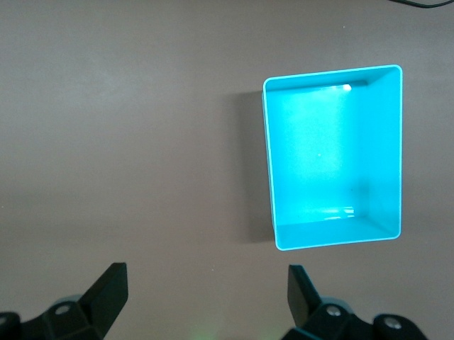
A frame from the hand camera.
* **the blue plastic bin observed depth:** 23 inches
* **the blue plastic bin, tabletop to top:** 4 inches
